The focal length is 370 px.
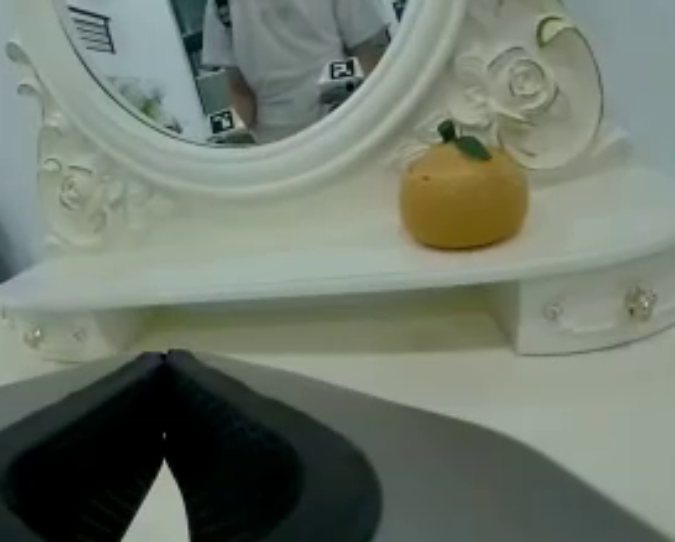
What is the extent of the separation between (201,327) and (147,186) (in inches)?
6.99

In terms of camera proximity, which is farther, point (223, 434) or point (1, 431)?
point (223, 434)

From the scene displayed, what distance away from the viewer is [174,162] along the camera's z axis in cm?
35.7

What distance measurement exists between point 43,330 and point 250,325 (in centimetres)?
23.5

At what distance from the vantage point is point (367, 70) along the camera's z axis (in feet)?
1.08

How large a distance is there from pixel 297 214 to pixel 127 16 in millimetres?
315

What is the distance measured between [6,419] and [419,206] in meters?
0.28

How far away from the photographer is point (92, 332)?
34.5 cm

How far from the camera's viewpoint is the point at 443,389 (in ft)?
1.01

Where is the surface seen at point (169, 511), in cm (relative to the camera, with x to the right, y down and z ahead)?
(-9.6, 16.8, 22.9)

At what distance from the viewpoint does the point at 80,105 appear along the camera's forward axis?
0.33 m

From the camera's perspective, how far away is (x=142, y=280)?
33.6 cm

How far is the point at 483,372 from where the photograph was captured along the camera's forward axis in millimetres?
315

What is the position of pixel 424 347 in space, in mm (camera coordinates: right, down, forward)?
(75, 66, 353)

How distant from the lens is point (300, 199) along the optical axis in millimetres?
378

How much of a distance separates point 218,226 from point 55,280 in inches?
8.29

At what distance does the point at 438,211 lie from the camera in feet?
0.94

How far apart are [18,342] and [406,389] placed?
40.5 centimetres

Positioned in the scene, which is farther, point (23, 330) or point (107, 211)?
point (107, 211)

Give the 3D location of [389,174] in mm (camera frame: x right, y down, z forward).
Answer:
(52, -89, 367)

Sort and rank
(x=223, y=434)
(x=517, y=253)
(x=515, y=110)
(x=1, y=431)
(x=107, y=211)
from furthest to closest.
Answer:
(x=107, y=211) → (x=515, y=110) → (x=517, y=253) → (x=223, y=434) → (x=1, y=431)

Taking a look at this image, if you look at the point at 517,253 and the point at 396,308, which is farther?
the point at 396,308

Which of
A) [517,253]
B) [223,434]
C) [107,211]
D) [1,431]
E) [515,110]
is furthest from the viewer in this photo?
[107,211]
